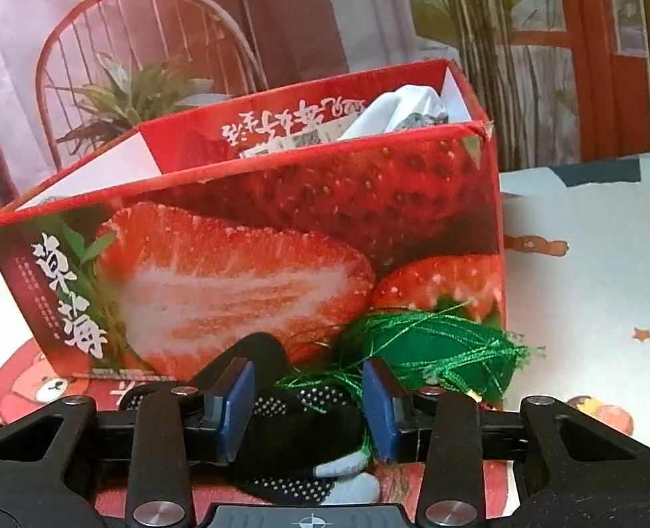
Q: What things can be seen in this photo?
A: An open printed box with something white inside, a black glove-like item with white dots, a shiny green stringy bundle, a robot gripper, and a backdrop showing a chair and a plant.
Q: Am I right that the surface at (123, 111) is closer to the camera than the surface at (275, 457), or not?
A: No.
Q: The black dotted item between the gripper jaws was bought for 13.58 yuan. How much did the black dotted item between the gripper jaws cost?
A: 13.58 yuan
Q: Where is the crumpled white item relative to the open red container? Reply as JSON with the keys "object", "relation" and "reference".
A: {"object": "crumpled white item", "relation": "in", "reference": "open red container"}
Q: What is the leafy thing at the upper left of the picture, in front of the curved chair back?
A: A green plant
Q: what is distance of the box near (264, 253) to the camera
A: 0.237m.
